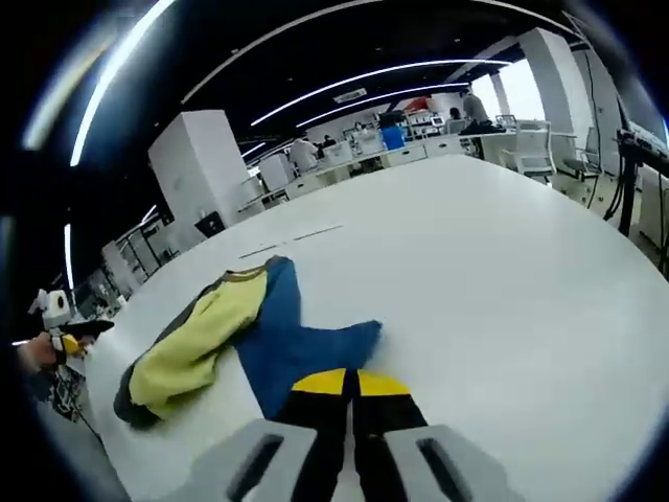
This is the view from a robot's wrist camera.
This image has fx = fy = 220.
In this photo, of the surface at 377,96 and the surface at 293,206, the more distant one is the surface at 377,96.
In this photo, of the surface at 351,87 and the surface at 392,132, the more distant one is the surface at 351,87.
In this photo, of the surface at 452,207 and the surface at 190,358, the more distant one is the surface at 452,207.
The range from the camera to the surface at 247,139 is 4.70m.
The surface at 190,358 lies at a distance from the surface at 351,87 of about 6.67m.
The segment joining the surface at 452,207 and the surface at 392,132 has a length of 2.25m.
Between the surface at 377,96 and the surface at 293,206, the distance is 6.41m.
